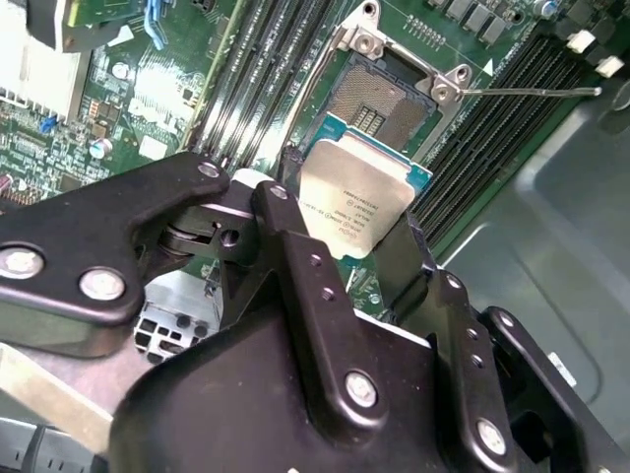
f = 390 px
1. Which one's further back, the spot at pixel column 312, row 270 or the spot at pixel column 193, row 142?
The spot at pixel column 193, row 142
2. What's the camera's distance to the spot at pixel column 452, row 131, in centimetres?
Approx. 21.0cm
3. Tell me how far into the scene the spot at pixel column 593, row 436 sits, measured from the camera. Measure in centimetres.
Approx. 8.7cm
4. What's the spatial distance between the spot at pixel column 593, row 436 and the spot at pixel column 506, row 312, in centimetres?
Approx. 4.0cm
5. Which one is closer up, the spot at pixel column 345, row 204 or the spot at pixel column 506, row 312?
The spot at pixel column 506, row 312
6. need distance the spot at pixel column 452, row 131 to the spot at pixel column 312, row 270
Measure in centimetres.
Approx. 16.0cm
